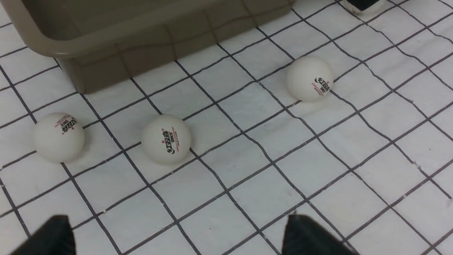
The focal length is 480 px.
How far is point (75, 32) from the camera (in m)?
0.489
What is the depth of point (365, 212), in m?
0.376
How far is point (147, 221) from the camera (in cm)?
36.8
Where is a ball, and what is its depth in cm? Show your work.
Location: (59, 134)
Edges: (33, 137), (84, 137)
Apparent size = 84 - 33 = 51 px
Actual size ≈ 3.9 cm
Distance = focal length × actual size / apparent size = 480 × 3.9 / 51 = 36.7 cm
